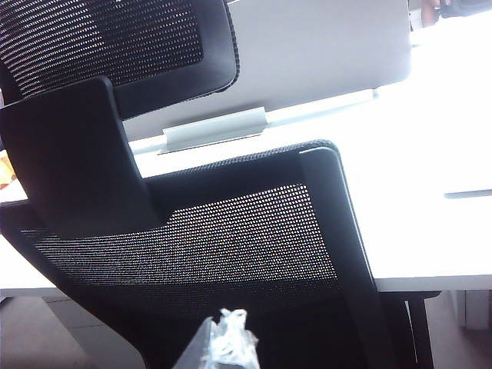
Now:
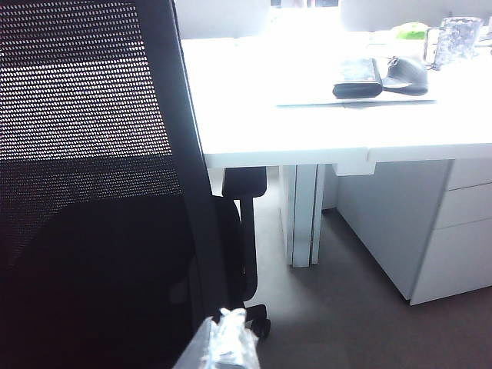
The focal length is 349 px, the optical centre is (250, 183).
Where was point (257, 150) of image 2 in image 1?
[439, 273]
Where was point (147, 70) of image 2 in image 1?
[317, 228]
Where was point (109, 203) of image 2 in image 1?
[280, 328]
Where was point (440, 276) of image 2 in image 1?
out of view
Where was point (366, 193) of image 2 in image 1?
out of view
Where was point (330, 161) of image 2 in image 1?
out of view
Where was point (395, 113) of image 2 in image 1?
out of view
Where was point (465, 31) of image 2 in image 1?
out of view
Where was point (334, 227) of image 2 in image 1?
out of view
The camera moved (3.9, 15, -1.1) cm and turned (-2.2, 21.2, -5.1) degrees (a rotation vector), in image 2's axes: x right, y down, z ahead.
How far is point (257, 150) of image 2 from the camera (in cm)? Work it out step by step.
In image 1: (439, 273)
Lens distortion: small
With the camera's turn undone = (439, 273) rotated by (2.2, -21.2, 5.1) degrees = (287, 259)
Parallax in y = 259 − 150 = 109 px
Pixels from centre = 259 − 183 = 76 px
Depth = (focal length × move down − pixels from centre × move ahead) / parallax = (349 × 15 − 76 × (-1.1)) / 109 = (5235 − (-83.6)) / 109 = 5318.6 / 109 = 48.8 cm
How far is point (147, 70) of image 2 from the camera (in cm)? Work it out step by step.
In image 1: (317, 228)
Lens distortion: small
With the camera's turn undone = (317, 228) rotated by (2.2, -21.2, 5.1) degrees = (183, 214)
Parallax in y = 214 − 70 = 144 px
Pixels from centre = 214 − 183 = 31 px
Depth = (focal length × move down − pixels from centre × move ahead) / parallax = (349 × 15 − 31 × (-1.1)) / 144 = (5235 − (-34.1)) / 144 = 5269.1 / 144 = 36.6 cm
